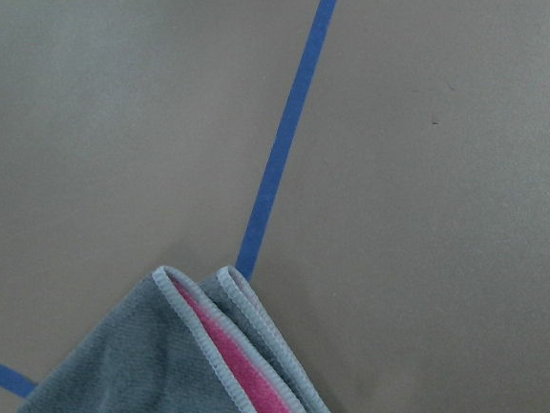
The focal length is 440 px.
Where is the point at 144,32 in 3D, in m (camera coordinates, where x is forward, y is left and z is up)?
(0.295, 0.088, 0.117)

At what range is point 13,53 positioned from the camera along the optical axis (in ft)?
1.056

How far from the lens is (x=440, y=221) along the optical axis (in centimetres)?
20.8

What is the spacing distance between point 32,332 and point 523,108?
0.924 feet

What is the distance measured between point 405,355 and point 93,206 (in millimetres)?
188

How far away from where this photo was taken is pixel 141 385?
0.664 ft

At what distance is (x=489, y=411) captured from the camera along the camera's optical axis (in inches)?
7.05

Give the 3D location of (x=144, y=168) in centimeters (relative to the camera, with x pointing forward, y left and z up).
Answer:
(25.9, 7.7, 2.2)

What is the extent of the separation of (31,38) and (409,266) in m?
0.310

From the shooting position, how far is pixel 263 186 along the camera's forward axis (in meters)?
0.236

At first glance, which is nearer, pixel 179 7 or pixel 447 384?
pixel 447 384

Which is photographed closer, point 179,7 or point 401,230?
point 401,230

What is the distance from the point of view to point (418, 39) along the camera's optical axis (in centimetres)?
24.2

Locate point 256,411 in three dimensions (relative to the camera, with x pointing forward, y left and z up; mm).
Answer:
(187, 8, -87)

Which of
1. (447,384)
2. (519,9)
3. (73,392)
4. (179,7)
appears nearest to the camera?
(447,384)

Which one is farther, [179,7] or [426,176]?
[179,7]

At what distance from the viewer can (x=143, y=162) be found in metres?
0.261

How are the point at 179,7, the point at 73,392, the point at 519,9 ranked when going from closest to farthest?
the point at 73,392 → the point at 519,9 → the point at 179,7

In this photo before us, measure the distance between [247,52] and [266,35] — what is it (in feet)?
0.050

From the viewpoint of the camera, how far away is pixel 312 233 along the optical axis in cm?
22.1

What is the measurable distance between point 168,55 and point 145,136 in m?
0.058

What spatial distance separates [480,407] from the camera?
180 mm

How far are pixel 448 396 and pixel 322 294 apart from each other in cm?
6.7
